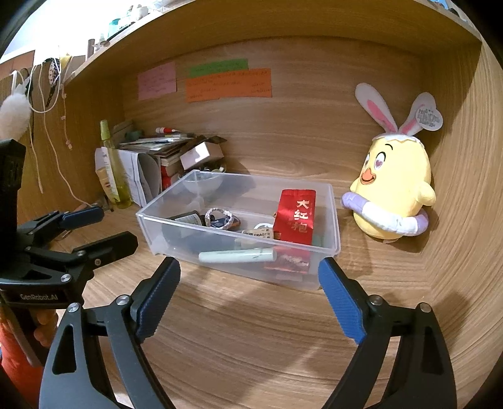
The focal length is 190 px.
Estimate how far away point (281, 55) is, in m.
0.289
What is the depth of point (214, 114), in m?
0.403
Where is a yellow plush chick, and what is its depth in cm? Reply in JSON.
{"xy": [386, 198], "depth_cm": 21.9}
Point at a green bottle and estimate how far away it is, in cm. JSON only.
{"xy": [114, 168], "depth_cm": 35.8}
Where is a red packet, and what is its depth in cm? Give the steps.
Location: (294, 222)
Edge pixels: (276, 214), (313, 217)
Size in the image = √((313 - 276)² + (217 - 214)²) = 37 px
True size ≈ 5.3 cm
Distance from the camera = focal length · true size / size in the image = 190 · 5.3 / 37 = 27.2 cm
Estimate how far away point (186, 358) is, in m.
0.145
